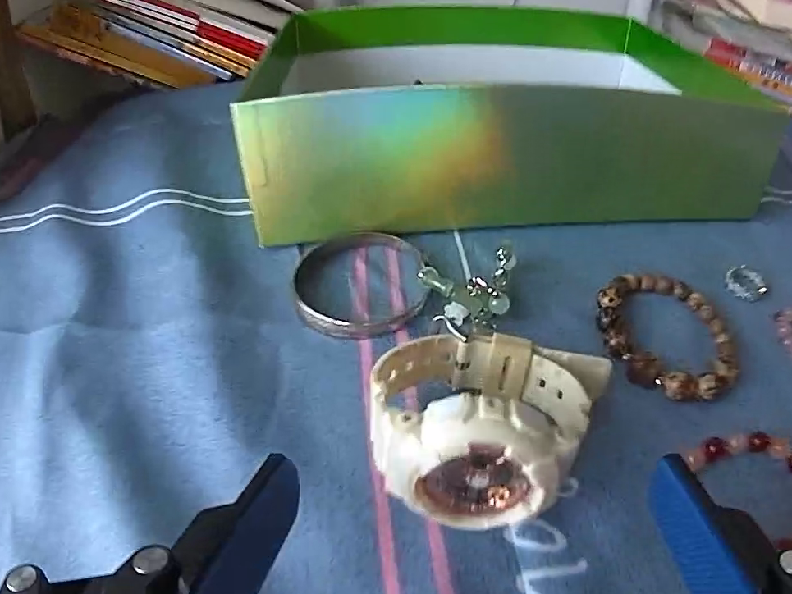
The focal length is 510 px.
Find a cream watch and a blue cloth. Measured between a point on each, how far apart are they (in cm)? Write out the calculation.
Cream watch: pixel (487, 454), depth ≈ 11.8 cm
Blue cloth: pixel (100, 362), depth ≈ 16.3 cm
Gap across the image ≈ 15.4 cm
Depth gap = 16.3 - 11.8 = 4.5 cm
Distance = √(gap across the image² + depth gap²) = √(15.4² + 4.5²) = 16.0 cm
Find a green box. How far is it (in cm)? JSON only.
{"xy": [410, 117], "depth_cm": 18.8}
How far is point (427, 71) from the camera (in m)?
0.346
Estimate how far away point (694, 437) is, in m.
0.160
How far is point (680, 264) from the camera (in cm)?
22.8
